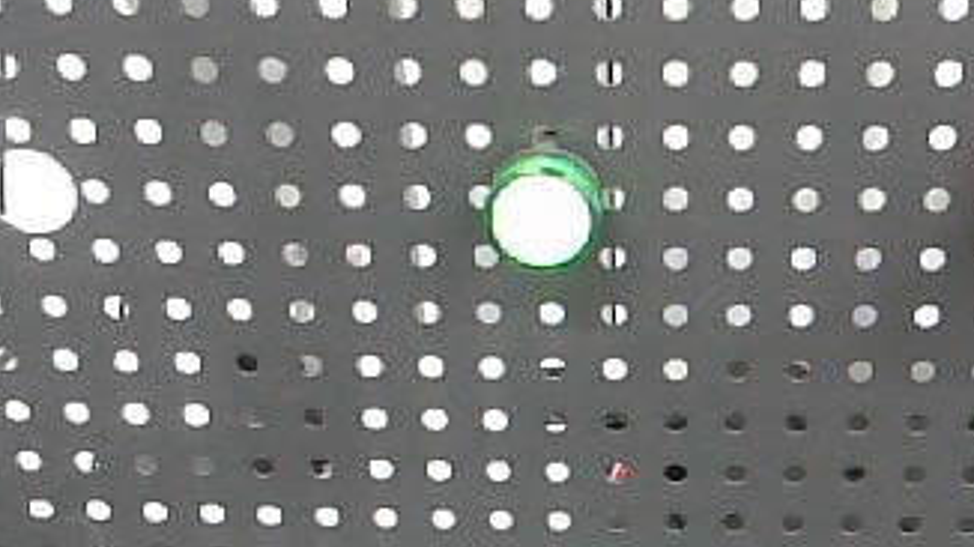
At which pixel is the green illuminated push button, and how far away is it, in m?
(545, 210), 0.345 m
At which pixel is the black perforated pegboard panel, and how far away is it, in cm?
(476, 333), 37.5 cm
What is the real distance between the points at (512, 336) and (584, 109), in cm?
6.4
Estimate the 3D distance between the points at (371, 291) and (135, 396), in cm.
7.4
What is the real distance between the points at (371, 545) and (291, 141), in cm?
11.7
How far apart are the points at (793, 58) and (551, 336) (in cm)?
9.4
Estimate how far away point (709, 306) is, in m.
0.369
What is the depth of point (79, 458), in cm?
39.8
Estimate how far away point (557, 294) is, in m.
0.370
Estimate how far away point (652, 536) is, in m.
0.401
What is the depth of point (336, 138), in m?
0.351
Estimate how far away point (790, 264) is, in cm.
36.5
